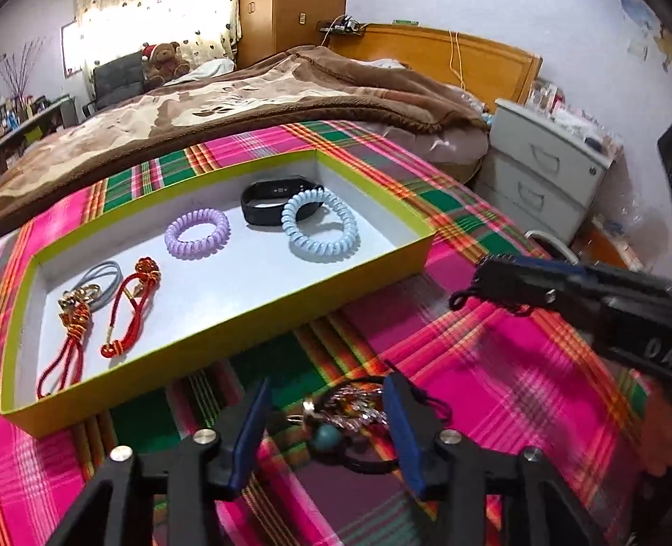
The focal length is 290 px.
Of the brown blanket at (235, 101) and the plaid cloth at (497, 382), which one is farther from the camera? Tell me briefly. The brown blanket lies farther out.
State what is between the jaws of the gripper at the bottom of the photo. A dark cord bundle with a bead
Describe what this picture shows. Robot grippers work over a colourful checked cloth where a shallow box holds bands and red cords, with a bed and a drawer cabinet in the background.
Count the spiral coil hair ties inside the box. There are two spiral coil hair ties in the box.
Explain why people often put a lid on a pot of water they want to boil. A lid keeps heat in, so the water boils sooner.
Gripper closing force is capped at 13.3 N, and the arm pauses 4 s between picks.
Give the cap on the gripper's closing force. 13.3 N
